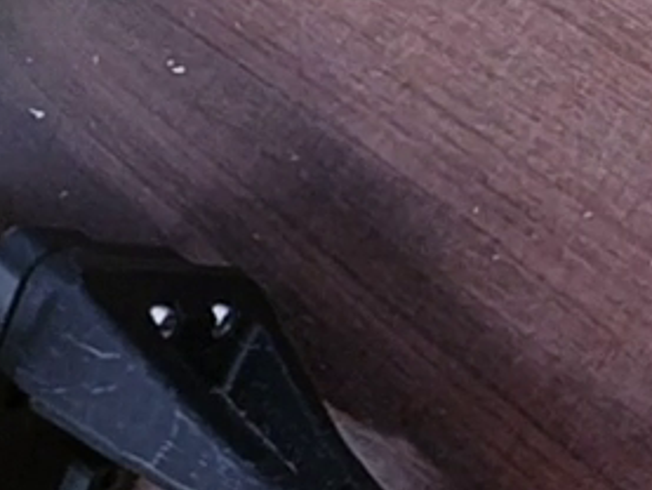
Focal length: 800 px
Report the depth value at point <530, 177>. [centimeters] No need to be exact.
about 16 cm

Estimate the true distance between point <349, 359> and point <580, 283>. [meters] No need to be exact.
about 0.05 m

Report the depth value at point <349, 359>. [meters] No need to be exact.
about 0.17 m

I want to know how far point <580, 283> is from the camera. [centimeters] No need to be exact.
about 15 cm

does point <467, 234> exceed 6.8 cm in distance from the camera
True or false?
true

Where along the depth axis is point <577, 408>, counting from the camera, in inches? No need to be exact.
about 6 in

